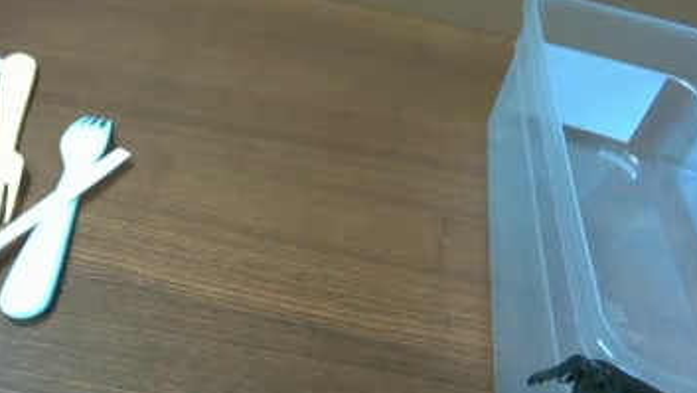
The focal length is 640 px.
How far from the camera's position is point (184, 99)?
0.422 m

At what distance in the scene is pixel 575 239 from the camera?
24.2 cm

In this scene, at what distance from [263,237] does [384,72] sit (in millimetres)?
224

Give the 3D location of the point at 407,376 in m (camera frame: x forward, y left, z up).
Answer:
(0.301, -0.026, -0.081)

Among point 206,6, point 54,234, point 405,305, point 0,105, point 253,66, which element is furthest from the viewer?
point 206,6

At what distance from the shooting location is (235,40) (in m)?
0.500

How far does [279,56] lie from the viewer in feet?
1.627

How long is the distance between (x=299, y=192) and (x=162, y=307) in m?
0.116

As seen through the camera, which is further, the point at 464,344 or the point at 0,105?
the point at 0,105

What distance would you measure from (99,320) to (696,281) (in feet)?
1.101

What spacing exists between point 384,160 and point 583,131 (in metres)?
0.164

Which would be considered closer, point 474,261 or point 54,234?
point 54,234

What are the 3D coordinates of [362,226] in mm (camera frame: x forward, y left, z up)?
(369, -7, -16)

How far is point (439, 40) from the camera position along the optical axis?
1.908 ft

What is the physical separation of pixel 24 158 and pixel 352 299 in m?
0.199

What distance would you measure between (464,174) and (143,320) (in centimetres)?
23.5

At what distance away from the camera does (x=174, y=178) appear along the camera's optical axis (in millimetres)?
361

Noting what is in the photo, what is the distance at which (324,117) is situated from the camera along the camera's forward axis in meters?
0.446

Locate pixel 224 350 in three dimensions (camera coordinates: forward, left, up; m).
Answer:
(0.284, 0.056, -0.068)

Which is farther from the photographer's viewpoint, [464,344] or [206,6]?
[206,6]

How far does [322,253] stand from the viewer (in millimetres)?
345

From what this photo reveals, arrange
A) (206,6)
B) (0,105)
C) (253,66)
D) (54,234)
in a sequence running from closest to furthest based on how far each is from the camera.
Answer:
(54,234)
(0,105)
(253,66)
(206,6)

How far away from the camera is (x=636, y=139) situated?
48.6cm
